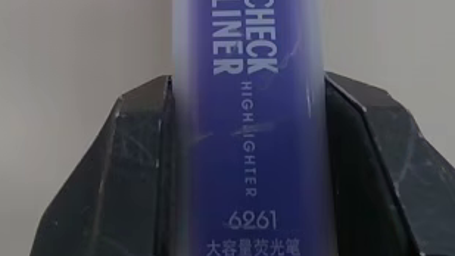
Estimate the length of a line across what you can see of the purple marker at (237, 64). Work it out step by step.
Real size ≈ 2.2 cm
Opposite edges: (175, 65), (321, 63)
Size in the image = sqrt((321 - 175)^2 + (65 - 63)^2) = 146 px
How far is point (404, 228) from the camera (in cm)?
6.1
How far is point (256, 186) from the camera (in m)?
0.080
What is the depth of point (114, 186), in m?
0.068
